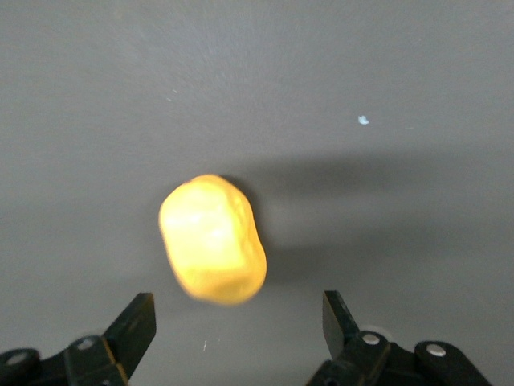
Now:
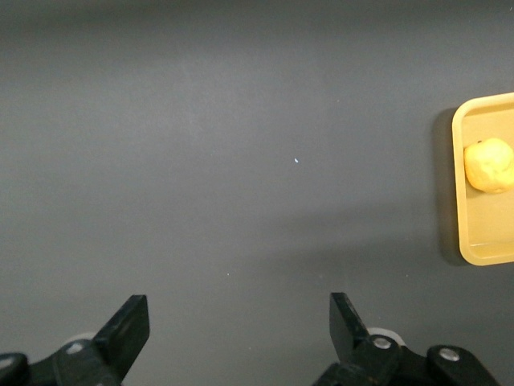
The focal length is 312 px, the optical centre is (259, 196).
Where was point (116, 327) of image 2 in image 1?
on the gripper
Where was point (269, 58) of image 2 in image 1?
out of view
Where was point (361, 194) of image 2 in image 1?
[502, 194]
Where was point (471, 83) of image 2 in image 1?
out of view
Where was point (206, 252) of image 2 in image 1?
[158, 302]
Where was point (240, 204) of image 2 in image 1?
hidden
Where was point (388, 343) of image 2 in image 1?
on the gripper
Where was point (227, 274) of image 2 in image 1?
[202, 346]
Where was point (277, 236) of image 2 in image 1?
[310, 277]
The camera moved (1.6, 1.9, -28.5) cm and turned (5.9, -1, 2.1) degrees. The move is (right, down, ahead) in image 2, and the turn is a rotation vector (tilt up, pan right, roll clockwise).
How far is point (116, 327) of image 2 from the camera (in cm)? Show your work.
Match in image 1: it moves with the camera, so can't triangulate
Estimated depth ≈ 11.9 cm
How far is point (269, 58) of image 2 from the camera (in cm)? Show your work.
Match in image 1: out of view, so can't triangulate
Estimated depth ≈ 48.4 cm
